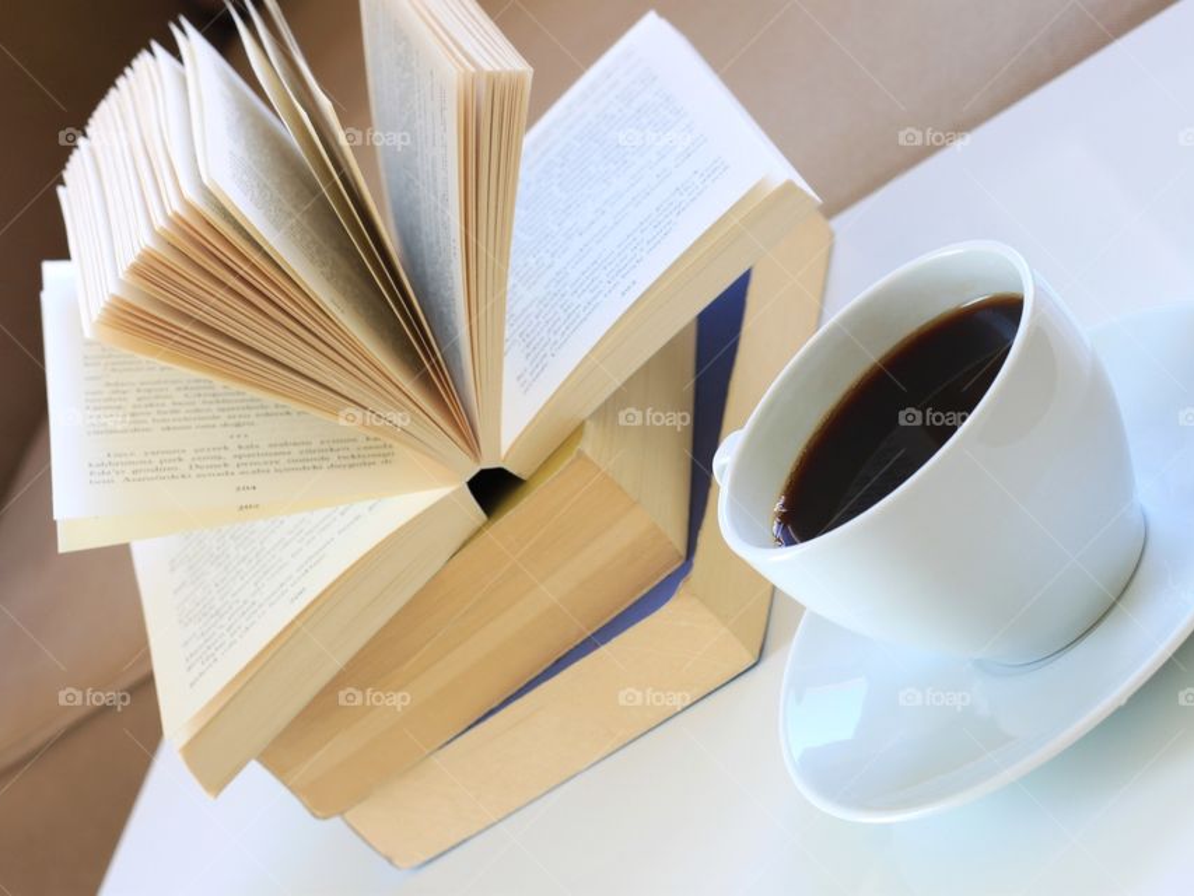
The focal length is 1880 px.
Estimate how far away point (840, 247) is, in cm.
58.8
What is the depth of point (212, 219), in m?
0.440
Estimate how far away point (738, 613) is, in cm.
49.7
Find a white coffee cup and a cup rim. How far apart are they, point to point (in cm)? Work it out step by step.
White coffee cup: at (973, 497), depth ≈ 37.6 cm
Cup rim: at (804, 360), depth ≈ 42.3 cm
Gap in the image plane ≈ 4.2 cm
Depth gap = 42.3 - 37.6 = 4.7 cm
Straight-line distance = sqrt(gap in the image plane^2 + depth gap^2) = sqrt(4.2^2 + 4.7^2) = 6.3 cm
